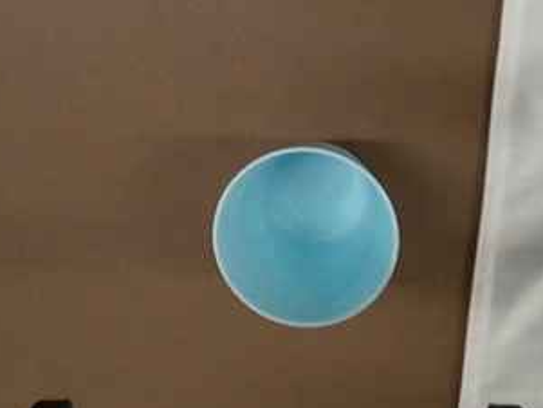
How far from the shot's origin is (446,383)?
382 mm

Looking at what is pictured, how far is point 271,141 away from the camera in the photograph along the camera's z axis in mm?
363

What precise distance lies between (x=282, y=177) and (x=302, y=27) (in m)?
0.08

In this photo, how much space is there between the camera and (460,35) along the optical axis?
1.110 feet

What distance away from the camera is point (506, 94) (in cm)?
34.2

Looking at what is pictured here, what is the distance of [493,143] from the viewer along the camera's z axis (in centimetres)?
34.9

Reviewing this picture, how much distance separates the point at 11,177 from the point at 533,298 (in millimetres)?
286

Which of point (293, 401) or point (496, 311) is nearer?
point (496, 311)

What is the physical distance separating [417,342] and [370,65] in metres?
0.15

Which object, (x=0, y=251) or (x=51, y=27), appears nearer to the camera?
(x=51, y=27)

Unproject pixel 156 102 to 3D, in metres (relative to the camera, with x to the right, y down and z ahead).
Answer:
(-0.059, -0.053, 0.364)

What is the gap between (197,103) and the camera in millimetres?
362

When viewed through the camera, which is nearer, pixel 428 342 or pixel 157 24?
pixel 157 24

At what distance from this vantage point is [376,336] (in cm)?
38.1

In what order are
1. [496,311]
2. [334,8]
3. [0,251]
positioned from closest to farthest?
[334,8] < [496,311] < [0,251]

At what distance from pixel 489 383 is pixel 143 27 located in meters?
0.26

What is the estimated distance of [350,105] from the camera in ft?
1.16

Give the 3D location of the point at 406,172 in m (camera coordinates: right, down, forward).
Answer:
(0.070, -0.016, 0.358)

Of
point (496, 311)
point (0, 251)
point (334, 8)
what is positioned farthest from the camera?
point (0, 251)

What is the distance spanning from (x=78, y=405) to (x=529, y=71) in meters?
0.31

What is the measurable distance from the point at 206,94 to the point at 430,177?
12.3cm

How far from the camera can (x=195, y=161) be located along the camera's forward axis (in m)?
0.37

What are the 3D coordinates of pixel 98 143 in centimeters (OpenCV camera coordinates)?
(-9.0, -3.2, 37.3)
